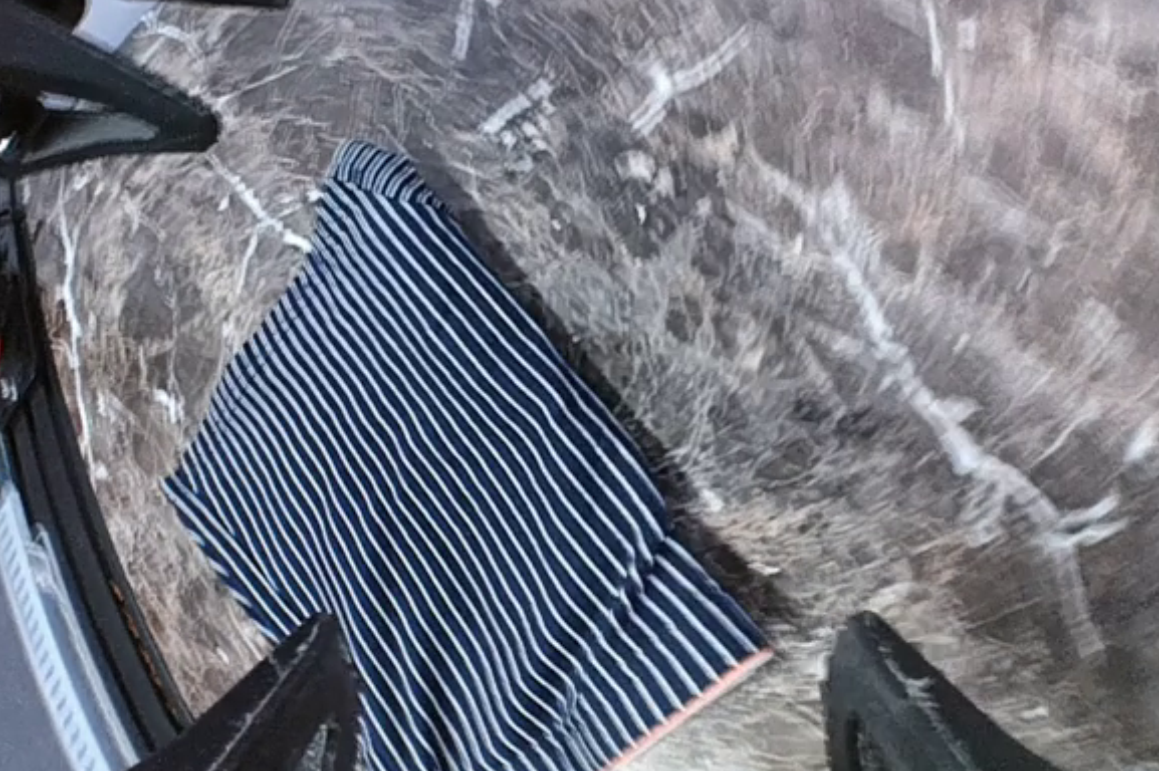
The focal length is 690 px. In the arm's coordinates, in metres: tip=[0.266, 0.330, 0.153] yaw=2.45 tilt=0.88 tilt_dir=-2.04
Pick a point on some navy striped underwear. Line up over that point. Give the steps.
Navy striped underwear: pixel (398, 468)
Going straight down, the gripper lands at: (692, 649)
Gap right in the picture ≈ -0.113 m
Gap up in the picture ≈ 0.067 m
Picture right, in the arm's axes = (cos(yaw), sin(yaw)) = (cos(2.45), sin(2.45)) = (-0.770, 0.638)
Picture up, in the arm's axes = (-sin(yaw), cos(yaw)) = (-0.638, -0.770)
Move = gap right × picture right + gap up × picture up = -0.113 × (-0.770, 0.638) + 0.067 × (-0.638, -0.770) = (0.044, -0.124) m
Target = tip + move = (0.266, 0.330) + (0.044, -0.124) = (0.310, 0.206) m
Distance to move = √(0.044² + (-0.124)²) = 0.132 m
Already lined up (within 0.02 m)? 0.132 ≥ 0.02, so no
